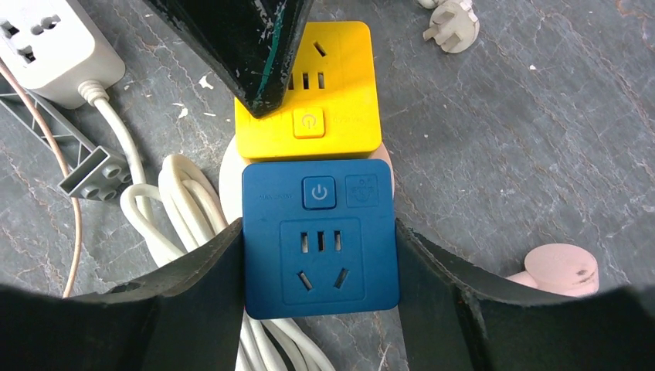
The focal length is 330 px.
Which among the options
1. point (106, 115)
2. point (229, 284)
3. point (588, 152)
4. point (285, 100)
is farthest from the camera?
point (588, 152)

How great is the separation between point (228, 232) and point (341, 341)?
126 mm

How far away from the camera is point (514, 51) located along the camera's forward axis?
241 millimetres

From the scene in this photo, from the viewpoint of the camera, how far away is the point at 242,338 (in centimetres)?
18.7

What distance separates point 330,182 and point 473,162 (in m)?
0.14

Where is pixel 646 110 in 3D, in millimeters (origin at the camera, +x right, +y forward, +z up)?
(233, 241, 55)

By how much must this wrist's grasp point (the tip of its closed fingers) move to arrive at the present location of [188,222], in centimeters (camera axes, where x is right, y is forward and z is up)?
(-7.6, 3.8, -0.3)

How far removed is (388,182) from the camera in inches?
5.22

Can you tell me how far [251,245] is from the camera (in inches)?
4.94

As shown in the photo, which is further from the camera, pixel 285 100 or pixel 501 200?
pixel 501 200

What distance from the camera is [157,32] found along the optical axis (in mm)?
228

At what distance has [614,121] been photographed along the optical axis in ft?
0.78

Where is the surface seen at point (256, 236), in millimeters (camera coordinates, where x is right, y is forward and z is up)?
(-26, 126, -19)

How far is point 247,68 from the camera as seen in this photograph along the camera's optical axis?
0.11 meters

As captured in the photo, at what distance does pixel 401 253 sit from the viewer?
0.13 metres

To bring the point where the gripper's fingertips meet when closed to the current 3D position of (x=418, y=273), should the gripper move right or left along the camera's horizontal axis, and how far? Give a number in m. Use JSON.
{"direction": "right", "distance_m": 0.031}

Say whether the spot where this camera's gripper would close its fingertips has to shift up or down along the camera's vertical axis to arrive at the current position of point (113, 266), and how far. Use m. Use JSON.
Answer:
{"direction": "down", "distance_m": 0.033}

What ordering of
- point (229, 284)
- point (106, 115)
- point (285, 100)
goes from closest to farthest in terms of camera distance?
point (229, 284), point (285, 100), point (106, 115)

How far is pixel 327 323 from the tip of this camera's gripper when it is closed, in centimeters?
9.2

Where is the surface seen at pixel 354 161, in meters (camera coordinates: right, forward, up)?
(0.011, 0.133, 0.010)

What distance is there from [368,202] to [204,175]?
0.13 metres

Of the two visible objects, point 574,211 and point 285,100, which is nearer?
point 285,100

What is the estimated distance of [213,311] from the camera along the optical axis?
94mm

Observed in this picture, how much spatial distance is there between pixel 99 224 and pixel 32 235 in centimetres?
4.1

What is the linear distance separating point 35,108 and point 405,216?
0.777ft

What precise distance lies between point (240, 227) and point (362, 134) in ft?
0.20
